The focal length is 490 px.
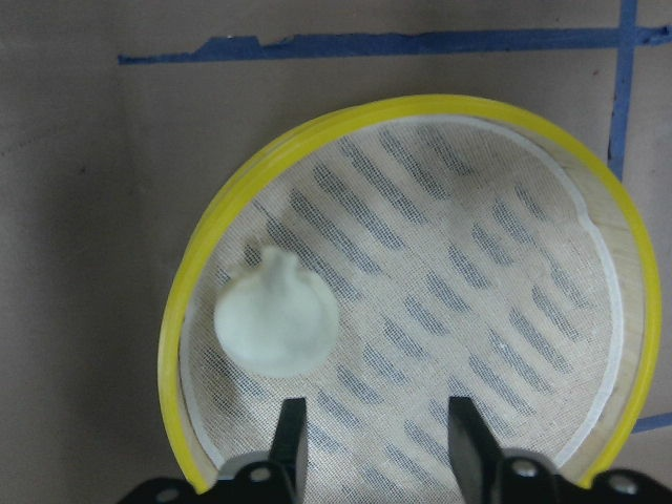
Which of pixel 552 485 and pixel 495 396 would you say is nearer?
pixel 552 485

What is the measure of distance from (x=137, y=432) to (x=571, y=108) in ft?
0.916

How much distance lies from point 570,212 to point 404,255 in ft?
0.266

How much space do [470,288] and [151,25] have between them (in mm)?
190

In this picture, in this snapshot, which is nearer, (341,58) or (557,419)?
(341,58)

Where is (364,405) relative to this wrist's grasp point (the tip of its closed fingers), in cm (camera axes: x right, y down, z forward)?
(0.1, 2.1, 9.0)

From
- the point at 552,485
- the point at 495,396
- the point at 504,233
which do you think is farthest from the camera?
the point at 495,396

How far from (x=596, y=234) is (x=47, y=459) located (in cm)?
29.0

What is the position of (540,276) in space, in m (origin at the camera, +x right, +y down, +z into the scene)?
(0.102, 0.012, 0.247)

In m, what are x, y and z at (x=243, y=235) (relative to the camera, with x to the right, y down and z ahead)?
(-0.040, -0.008, 0.203)

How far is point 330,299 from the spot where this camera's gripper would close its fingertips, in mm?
73

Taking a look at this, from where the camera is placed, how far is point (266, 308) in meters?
0.207

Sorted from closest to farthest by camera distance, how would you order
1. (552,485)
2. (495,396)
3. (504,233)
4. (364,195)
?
(552,485) → (364,195) → (504,233) → (495,396)

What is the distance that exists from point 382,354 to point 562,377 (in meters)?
0.098

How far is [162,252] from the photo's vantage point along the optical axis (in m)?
0.229

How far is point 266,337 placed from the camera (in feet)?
0.684

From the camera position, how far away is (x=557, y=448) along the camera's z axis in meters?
0.257

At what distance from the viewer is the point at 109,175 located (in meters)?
0.217

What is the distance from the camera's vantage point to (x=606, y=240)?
0.743ft

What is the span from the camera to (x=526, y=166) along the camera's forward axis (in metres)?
0.222

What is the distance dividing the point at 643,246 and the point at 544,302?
0.056m

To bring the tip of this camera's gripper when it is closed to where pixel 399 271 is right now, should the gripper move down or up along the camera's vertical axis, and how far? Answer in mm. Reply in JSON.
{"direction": "up", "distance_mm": 49}

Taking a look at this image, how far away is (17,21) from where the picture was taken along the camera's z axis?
0.642ft

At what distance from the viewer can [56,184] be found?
213 millimetres

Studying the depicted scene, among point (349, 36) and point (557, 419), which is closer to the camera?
point (349, 36)

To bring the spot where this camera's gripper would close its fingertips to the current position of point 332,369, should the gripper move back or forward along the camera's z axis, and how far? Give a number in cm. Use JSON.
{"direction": "forward", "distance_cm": 7.8}

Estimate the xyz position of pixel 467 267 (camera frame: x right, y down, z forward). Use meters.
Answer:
(0.065, 0.007, 0.244)
